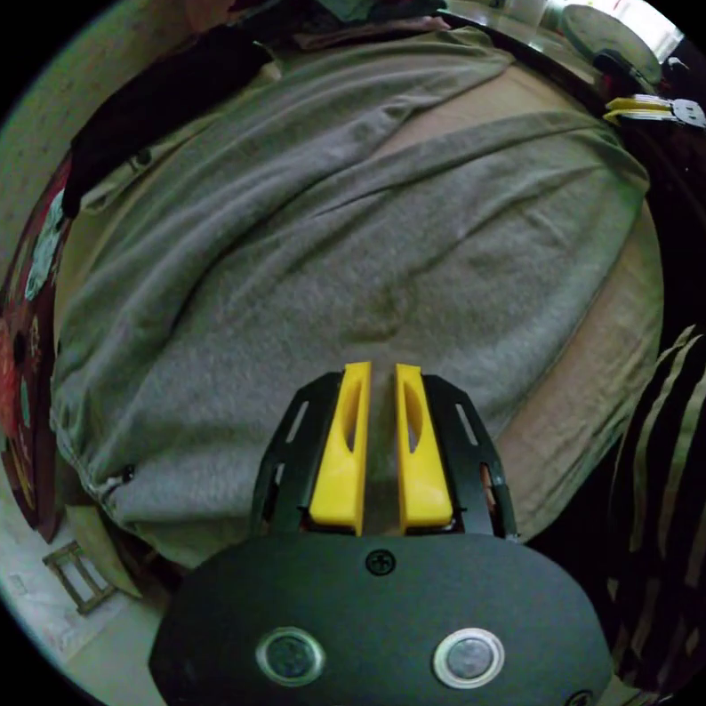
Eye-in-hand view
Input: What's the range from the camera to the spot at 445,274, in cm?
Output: 15.3 centimeters
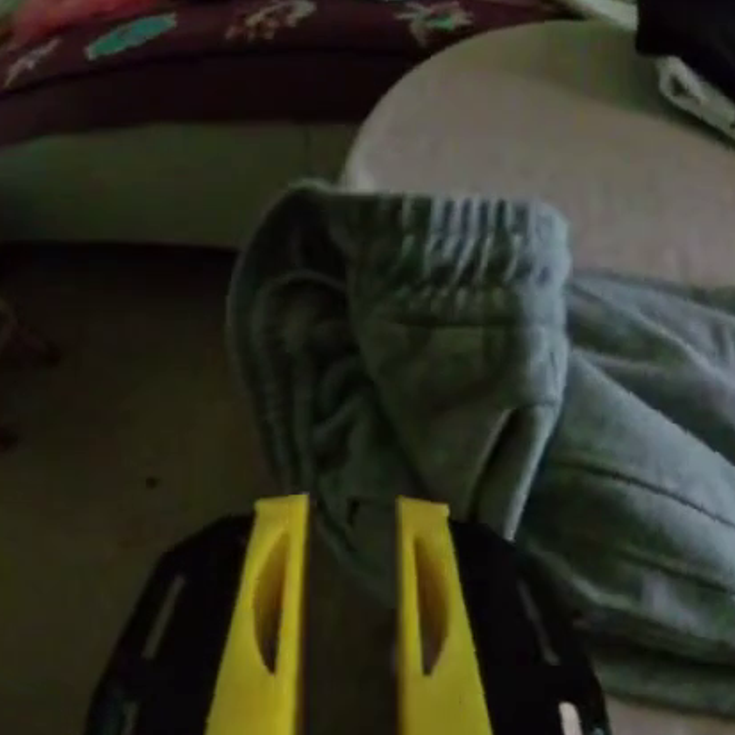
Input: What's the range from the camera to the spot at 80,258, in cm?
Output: 140.1 centimeters
